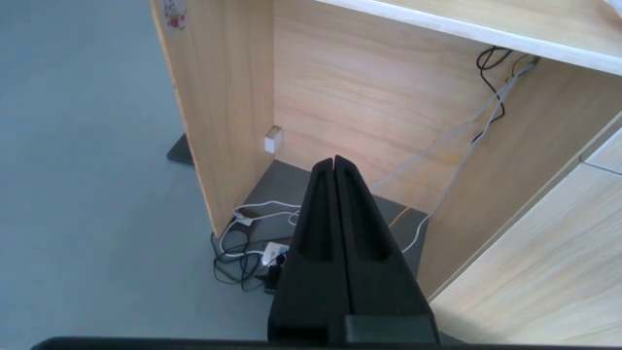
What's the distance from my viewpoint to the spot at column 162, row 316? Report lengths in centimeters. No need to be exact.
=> About 100 cm
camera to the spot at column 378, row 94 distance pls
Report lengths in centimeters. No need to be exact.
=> About 103 cm
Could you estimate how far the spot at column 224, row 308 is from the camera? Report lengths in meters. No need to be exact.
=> About 1.03 m
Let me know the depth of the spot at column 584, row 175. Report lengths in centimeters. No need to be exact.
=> About 48 cm
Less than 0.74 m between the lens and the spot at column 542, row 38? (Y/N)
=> Y
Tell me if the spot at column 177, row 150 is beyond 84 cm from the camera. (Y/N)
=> Y
